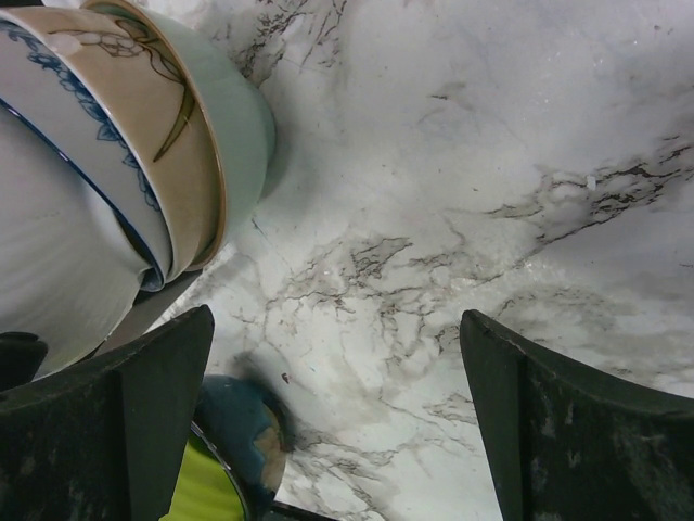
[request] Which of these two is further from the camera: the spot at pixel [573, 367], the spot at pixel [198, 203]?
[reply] the spot at pixel [198, 203]
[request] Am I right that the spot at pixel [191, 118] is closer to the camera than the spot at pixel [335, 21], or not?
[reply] yes
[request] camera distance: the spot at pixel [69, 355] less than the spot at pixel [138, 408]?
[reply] no
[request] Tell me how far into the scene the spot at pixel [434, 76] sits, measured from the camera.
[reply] 161 mm
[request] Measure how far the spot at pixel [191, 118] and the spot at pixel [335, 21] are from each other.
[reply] 75 mm
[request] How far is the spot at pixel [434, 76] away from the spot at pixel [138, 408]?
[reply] 147 mm
